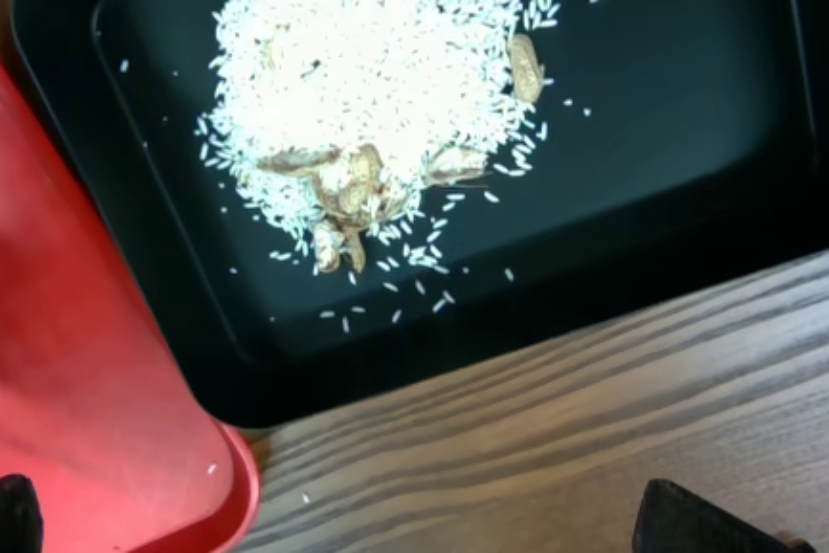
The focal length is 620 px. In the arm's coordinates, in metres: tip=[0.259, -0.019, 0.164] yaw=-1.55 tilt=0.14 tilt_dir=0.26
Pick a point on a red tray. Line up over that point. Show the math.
Red tray: at (0, 374)
Spot straight below the gripper: (353, 247)
Error right in the picture ≈ -0.164 m
Error up in the picture ≈ -0.066 m
Picture right, in the arm's axes = (cos(yaw), sin(yaw)) = (cos(-1.55), sin(-1.55)) = (0.021, -1.000)
Picture up, in the arm's axes = (-sin(yaw), cos(yaw)) = (1.000, 0.021)
Move = error right · picture right + error up · picture up = -0.164 · (0.021, -1.000) + (-0.066) · (1.000, 0.021) = (-0.069, 0.163) m
Goal = tip + move = (0.259, -0.019) + (-0.069, 0.163) = (0.190, 0.144) m
Distance to move = √((-0.069)² + 0.163²) = 0.177 m
Lined up to begin with (within 0.02 m)? 0.177 ≥ 0.02, so no
